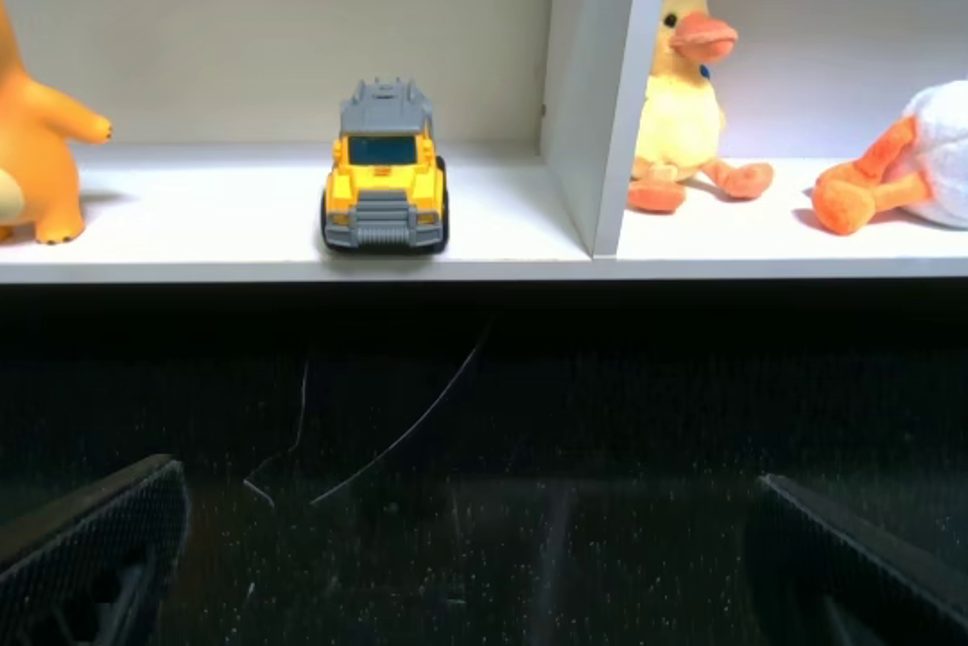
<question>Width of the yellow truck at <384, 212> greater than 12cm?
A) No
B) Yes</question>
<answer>A)</answer>
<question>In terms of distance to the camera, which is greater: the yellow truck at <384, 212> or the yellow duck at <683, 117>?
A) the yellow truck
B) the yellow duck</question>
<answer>B)</answer>
